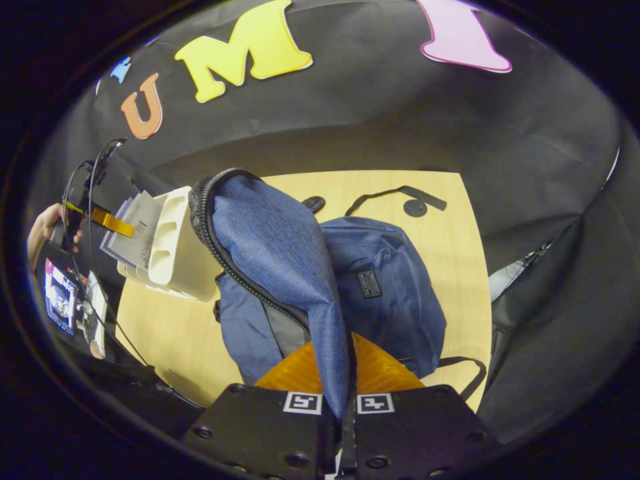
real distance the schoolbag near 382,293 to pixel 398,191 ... 12.4 inches
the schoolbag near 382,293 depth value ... 13.2 inches
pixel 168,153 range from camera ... 23.2 inches
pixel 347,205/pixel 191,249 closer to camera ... pixel 191,249
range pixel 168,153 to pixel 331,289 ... 32.7 inches
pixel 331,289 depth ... 4.2 inches
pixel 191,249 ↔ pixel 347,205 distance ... 14.8 inches
